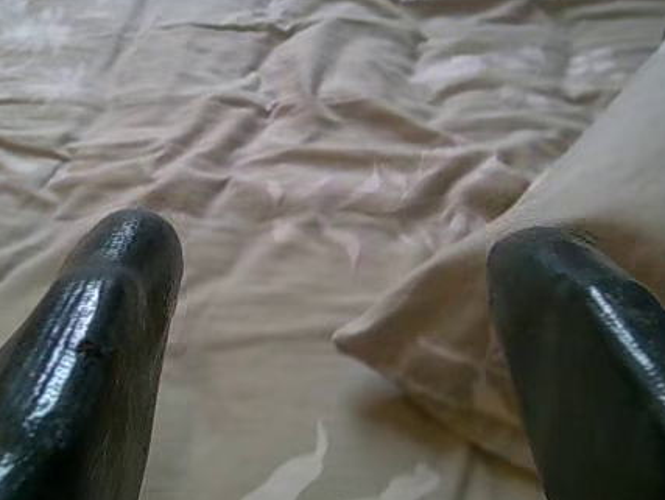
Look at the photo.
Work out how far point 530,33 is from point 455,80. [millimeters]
115 mm

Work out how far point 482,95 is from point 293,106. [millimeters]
164 mm

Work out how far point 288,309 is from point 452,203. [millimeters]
143 mm

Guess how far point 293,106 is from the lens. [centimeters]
53.1 cm

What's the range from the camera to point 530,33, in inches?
24.2 in

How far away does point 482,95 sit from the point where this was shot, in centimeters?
54.9 cm

